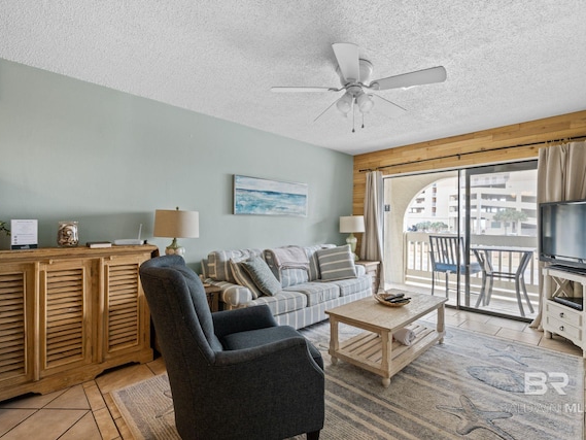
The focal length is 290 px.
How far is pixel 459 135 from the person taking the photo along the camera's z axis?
4.15m

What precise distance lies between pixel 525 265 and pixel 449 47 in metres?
3.12

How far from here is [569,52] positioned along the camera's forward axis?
6.93 feet

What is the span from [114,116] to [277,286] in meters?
2.35

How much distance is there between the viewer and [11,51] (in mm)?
2238

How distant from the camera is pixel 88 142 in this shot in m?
2.74

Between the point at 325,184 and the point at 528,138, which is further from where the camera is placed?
the point at 325,184

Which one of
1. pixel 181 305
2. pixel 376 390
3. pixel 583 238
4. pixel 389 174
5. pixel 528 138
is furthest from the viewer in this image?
pixel 389 174

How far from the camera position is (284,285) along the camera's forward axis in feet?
11.8

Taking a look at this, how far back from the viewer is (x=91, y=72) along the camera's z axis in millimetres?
2538

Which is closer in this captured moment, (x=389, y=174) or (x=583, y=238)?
(x=583, y=238)

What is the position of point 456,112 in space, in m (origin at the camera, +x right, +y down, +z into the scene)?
(1.86, -1.22, 3.31)

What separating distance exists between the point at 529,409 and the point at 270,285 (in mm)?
2251

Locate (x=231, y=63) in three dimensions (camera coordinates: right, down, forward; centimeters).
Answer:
(-49, -124, 233)

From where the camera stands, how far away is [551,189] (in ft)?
10.8

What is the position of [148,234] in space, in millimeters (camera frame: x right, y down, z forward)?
(-1507, 151, 3103)

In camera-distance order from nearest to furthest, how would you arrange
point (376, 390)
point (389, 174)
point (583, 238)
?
point (376, 390), point (583, 238), point (389, 174)

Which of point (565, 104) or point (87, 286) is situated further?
point (565, 104)

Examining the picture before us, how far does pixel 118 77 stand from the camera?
8.62 feet

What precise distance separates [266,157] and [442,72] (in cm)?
262

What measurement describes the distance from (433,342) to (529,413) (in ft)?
2.97

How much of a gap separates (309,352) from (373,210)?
3821 mm

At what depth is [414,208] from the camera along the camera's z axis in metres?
5.52
